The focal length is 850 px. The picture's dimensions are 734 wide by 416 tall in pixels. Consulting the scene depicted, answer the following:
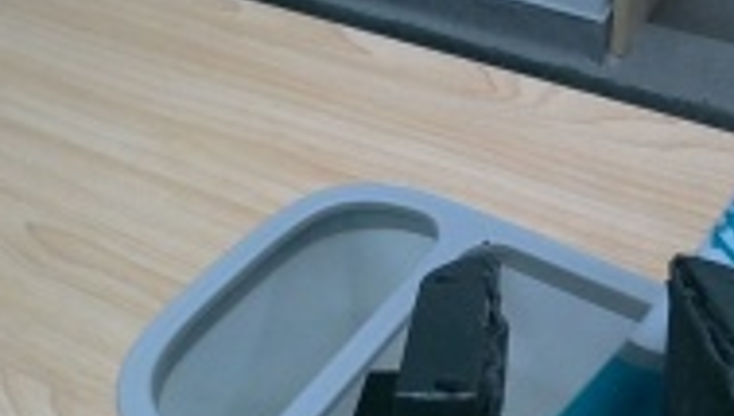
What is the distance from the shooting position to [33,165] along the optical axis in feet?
1.29

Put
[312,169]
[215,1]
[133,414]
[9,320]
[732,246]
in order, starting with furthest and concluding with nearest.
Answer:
1. [215,1]
2. [312,169]
3. [9,320]
4. [133,414]
5. [732,246]

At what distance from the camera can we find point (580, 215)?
1.093 ft

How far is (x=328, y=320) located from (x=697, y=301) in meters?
0.12

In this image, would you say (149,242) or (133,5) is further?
(133,5)

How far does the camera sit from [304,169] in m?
0.37

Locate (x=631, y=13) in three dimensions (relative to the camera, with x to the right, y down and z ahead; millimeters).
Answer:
(443, -325, 1386)

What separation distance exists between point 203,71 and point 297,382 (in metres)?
0.27

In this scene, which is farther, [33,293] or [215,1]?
[215,1]

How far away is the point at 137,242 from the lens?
348 millimetres

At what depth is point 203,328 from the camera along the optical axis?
17.3 centimetres

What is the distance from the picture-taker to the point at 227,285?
0.567 ft

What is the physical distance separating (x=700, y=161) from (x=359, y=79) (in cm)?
16.5

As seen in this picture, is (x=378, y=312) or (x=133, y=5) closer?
(x=378, y=312)

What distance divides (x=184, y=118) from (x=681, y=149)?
223 millimetres

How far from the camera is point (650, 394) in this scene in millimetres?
107

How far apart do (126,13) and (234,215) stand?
0.593 feet

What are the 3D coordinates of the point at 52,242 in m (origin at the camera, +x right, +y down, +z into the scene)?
(-0.120, 0.015, 0.353)

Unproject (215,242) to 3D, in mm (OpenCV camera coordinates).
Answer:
(-57, 14, 342)

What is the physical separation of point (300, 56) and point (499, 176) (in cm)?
13.2

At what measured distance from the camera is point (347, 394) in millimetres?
151

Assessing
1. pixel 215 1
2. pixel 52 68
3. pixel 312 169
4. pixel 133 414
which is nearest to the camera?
pixel 133 414

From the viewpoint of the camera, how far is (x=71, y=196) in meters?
0.37
